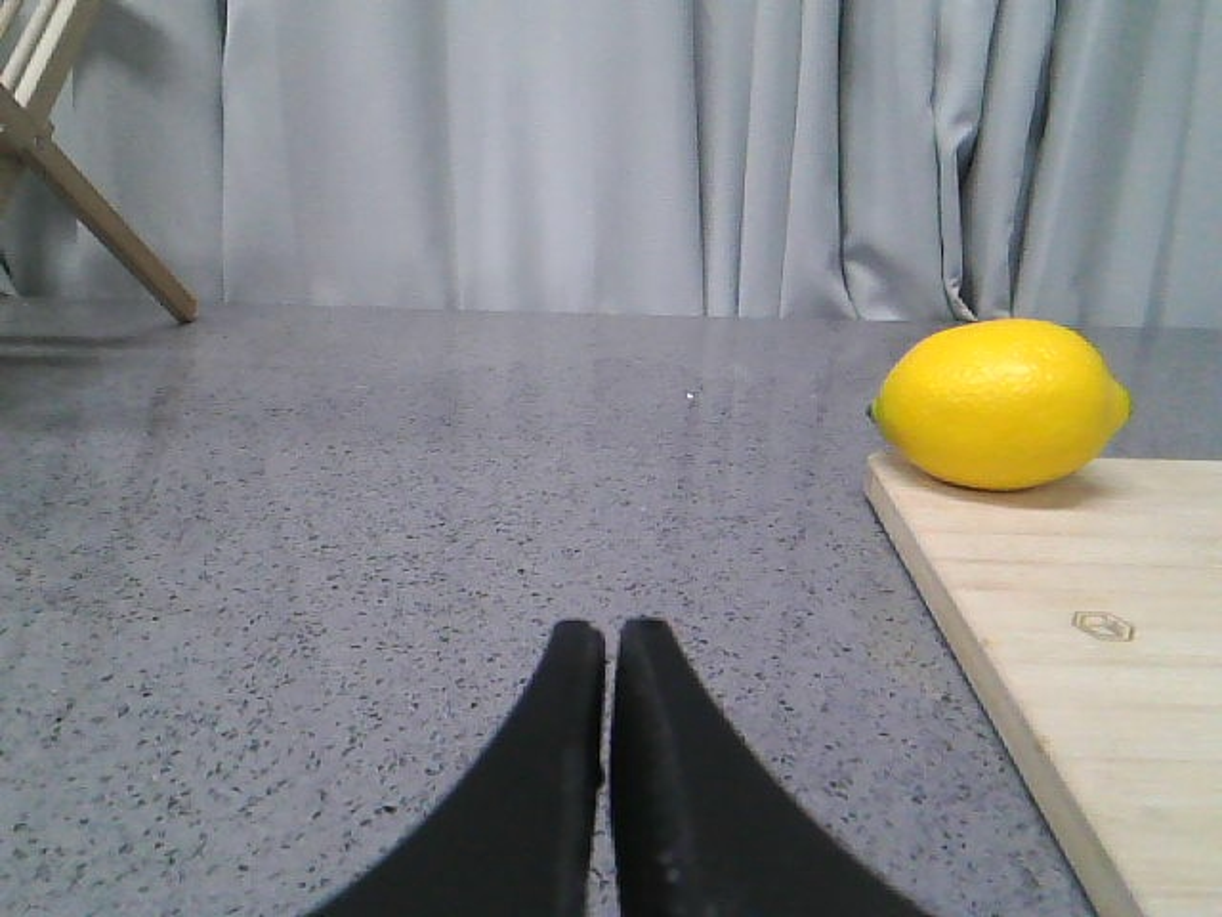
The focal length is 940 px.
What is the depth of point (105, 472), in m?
0.427
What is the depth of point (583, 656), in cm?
10.1
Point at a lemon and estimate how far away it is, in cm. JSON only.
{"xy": [1003, 402], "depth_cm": 34.4}
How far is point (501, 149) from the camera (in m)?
0.701
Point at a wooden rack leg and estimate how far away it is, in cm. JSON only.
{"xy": [77, 182], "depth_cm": 54.3}
